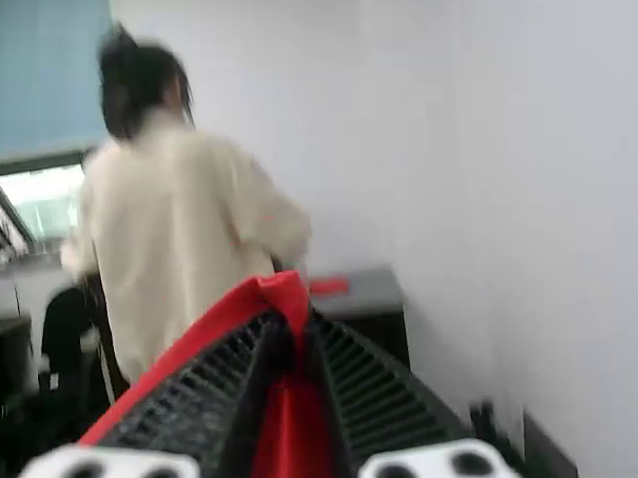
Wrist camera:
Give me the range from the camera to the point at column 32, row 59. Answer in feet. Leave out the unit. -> 6.4
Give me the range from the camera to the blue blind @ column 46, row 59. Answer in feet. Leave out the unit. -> 6.4
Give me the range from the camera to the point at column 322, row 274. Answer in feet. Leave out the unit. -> 6.1
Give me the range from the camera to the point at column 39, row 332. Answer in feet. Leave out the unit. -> 7.1
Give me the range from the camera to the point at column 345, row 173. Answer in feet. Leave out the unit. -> 5.8
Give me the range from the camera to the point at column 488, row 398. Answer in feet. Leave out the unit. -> 5.8
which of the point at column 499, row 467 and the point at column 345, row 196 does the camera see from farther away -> point at column 345, row 196
